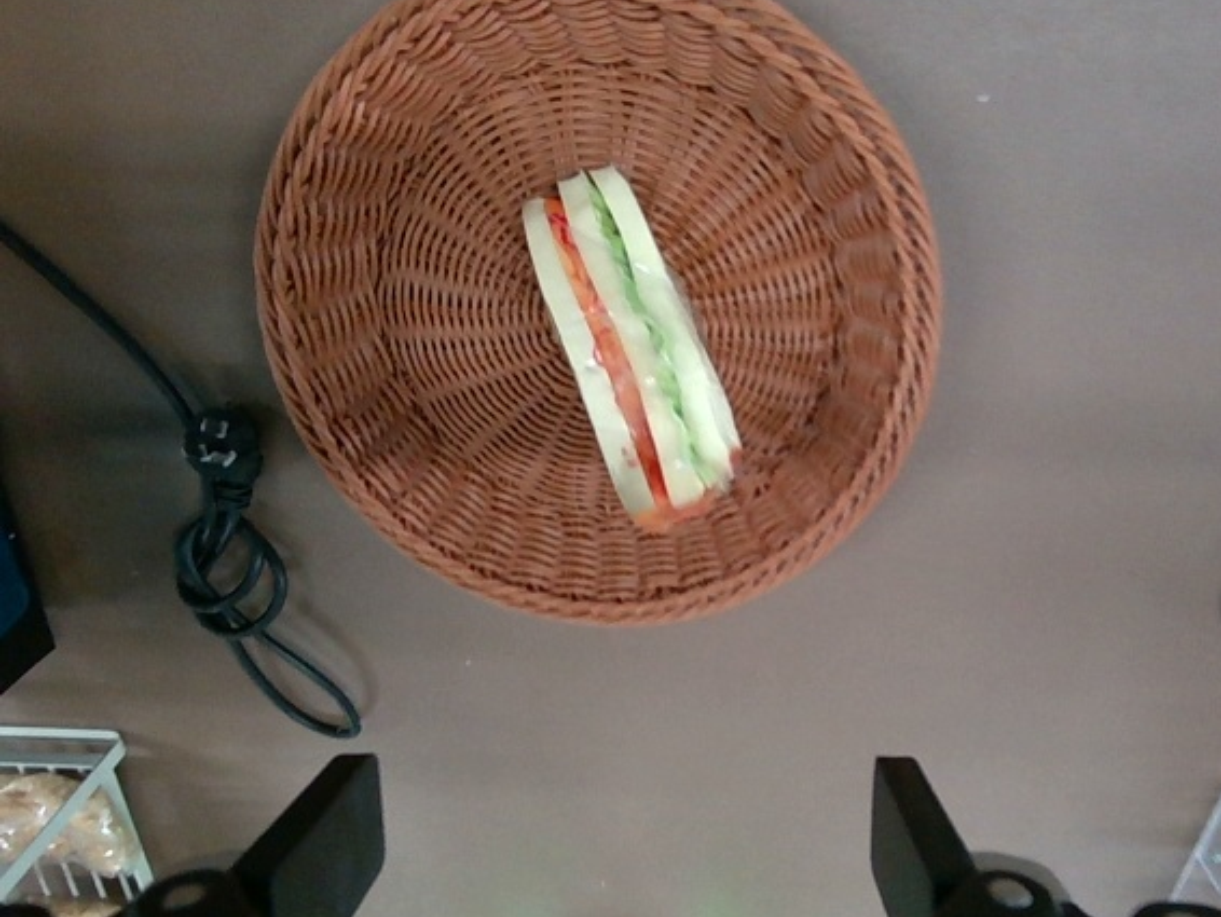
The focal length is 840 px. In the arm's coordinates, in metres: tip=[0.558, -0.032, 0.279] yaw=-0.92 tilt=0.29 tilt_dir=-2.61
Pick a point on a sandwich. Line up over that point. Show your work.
Sandwich: pixel (654, 398)
Where the gripper would land: (676, 444)
Error right in the image ≈ -0.008 m
Error up in the image ≈ 0.014 m
Image right, in the arm's axes = (cos(yaw), sin(yaw)) = (cos(-0.92), sin(-0.92)) = (0.606, -0.796)
Image up, in the arm's axes = (-sin(yaw), cos(yaw)) = (0.796, 0.606)
Move = error right × image right + error up × image up = -0.008 × (0.606, -0.796) + 0.014 × (0.796, 0.606) = (0.006, 0.015) m
New position = tip + move = (0.558, -0.032) + (0.006, 0.015) = (0.564, -0.017) m
Distance to move = √(0.006² + 0.015²) = 0.016 m
Already lined up (within 0.02 m)? 0.016 < 0.02, so yes
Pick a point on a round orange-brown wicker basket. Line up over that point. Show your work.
Round orange-brown wicker basket: pixel (490, 85)
Where the gripper would land: (676, 444)
Error right in the image ≈ -0.082 m
Error up in the image ≈ 0.122 m
Image right, in the arm's axes = (cos(yaw), sin(yaw)) = (cos(-0.92), sin(-0.92)) = (0.606, -0.796)
Image up, in the arm's axes = (-sin(yaw), cos(yaw)) = (0.796, 0.606)
Move = error right × image right + error up × image up = -0.082 × (0.606, -0.796) + 0.122 × (0.796, 0.606) = (0.047, 0.139) m
New position = tip + move = (0.558, -0.032) + (0.047, 0.139) = (0.605, 0.107) m
Distance to move = √(0.047² + 0.139²) = 0.147 m
Already lined up (within 0.02 m)? 0.147 ≥ 0.02, so no
